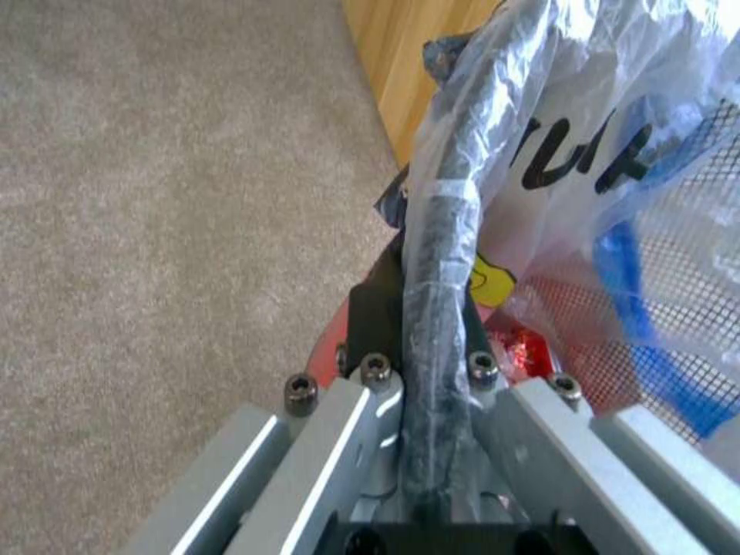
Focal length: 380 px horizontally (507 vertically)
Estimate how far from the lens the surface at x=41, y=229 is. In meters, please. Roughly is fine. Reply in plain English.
The image puts the surface at x=41, y=229 at a depth of 0.45 m.
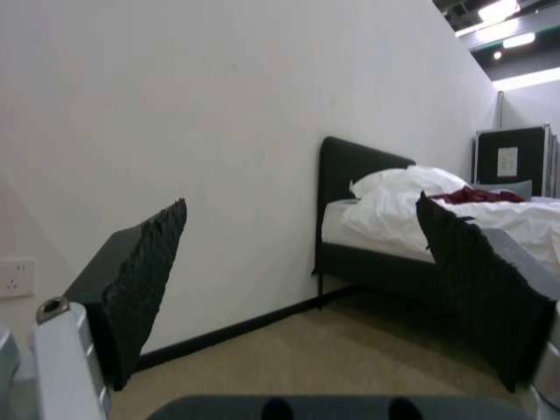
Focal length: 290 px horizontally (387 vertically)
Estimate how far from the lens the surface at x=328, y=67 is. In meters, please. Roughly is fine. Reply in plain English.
The image puts the surface at x=328, y=67 at a depth of 1.83 m.
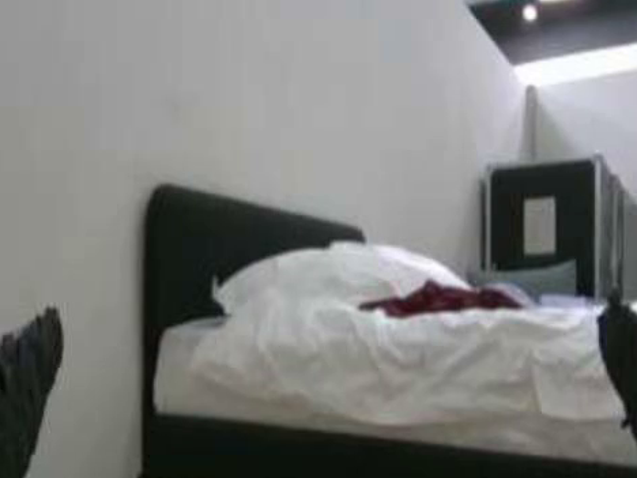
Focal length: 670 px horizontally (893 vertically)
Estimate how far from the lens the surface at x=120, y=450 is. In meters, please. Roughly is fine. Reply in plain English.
The image puts the surface at x=120, y=450 at a depth of 1.81 m.
